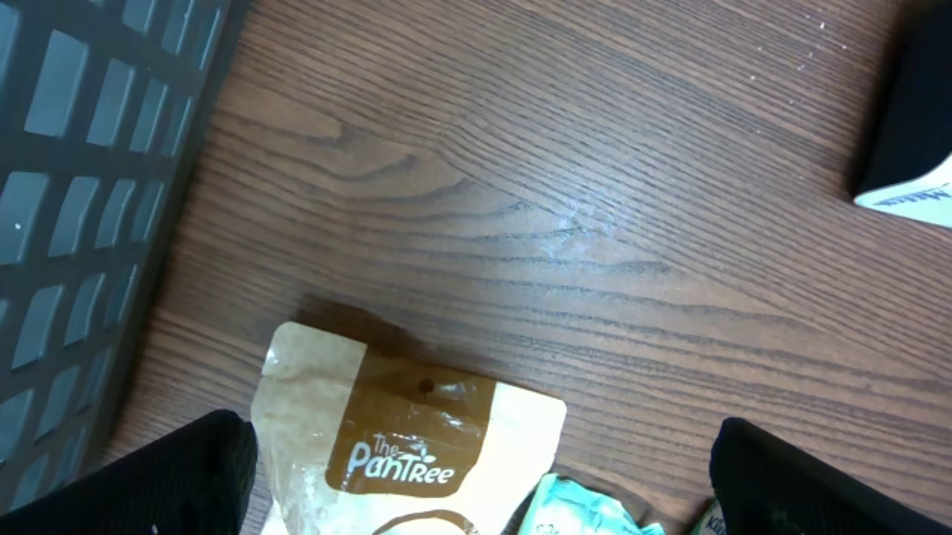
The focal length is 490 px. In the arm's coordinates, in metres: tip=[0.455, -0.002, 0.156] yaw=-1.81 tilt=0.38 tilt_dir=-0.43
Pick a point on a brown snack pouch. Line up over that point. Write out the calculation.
Brown snack pouch: pixel (408, 445)
Spot straight below the gripper: (452, 307)
Error right in the image: about -0.021 m
Error up in the image: about -0.061 m
Image right, in the arm's axes = (cos(yaw), sin(yaw)) = (cos(-1.81), sin(-1.81)) = (-0.237, -0.972)
Image up, in the arm's axes = (-sin(yaw), cos(yaw)) = (0.972, -0.237)
Move = error right * image right + error up * image up = -0.021 * (-0.237, -0.972) + (-0.061) * (0.972, -0.237) = (-0.054, 0.035) m
Target = tip + move = (0.455, -0.002) + (-0.054, 0.035) = (0.401, 0.033) m
Distance to move = sqrt((-0.054)^2 + 0.035^2) = 0.064 m
Lined up before the move (within 0.02 m)? 0.064 >= 0.02, so no
